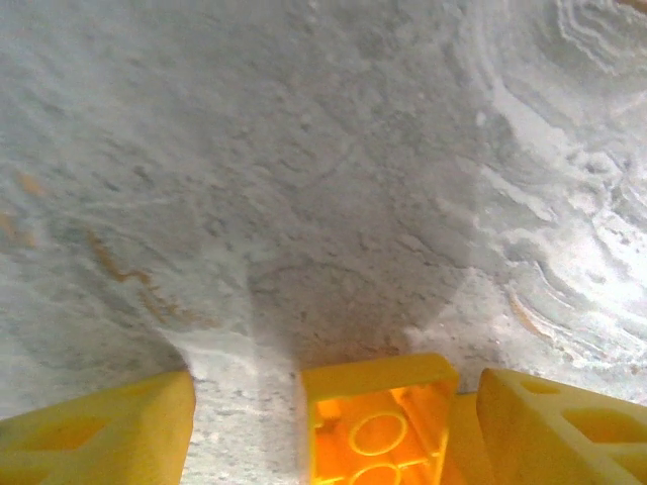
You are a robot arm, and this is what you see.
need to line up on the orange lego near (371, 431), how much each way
Relative to where the gripper currently aims, the orange lego near (371, 431) lies 9 millimeters to the right and 7 millimeters down.
